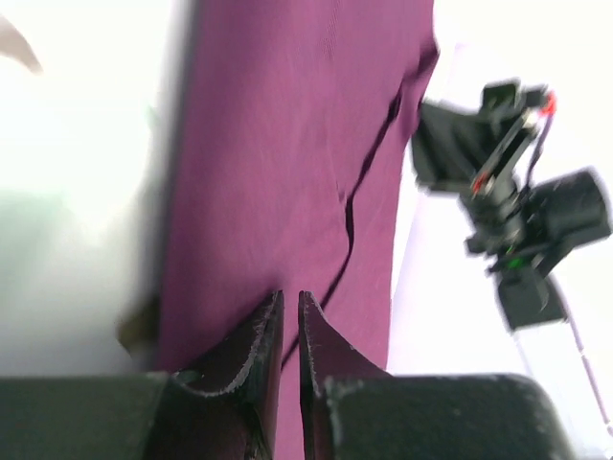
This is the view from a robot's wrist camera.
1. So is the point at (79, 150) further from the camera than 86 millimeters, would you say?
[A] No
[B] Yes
[A] No
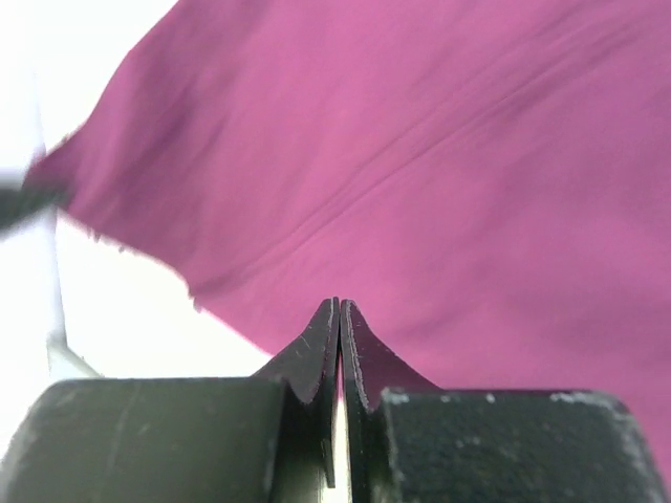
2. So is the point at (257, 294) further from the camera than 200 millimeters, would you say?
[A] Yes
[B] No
[A] Yes
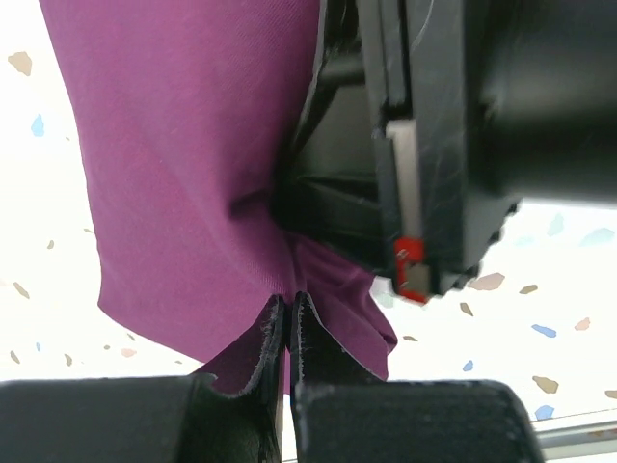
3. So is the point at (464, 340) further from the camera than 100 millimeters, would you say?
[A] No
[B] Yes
[B] Yes
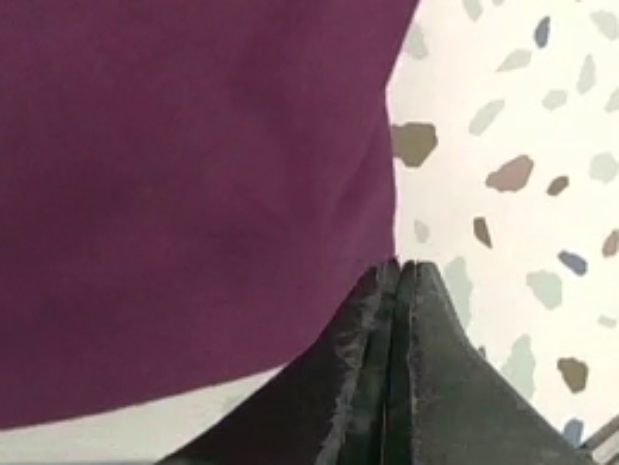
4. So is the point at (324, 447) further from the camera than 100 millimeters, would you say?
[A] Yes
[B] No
[B] No
